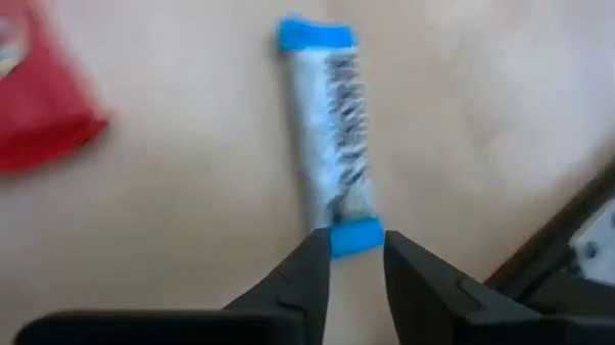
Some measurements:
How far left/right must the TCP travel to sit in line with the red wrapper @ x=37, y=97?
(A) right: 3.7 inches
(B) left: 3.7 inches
B

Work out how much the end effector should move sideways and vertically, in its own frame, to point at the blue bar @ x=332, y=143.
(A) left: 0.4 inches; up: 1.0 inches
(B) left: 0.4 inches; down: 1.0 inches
A

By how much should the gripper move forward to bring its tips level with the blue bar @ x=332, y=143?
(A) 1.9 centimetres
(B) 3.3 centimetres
B

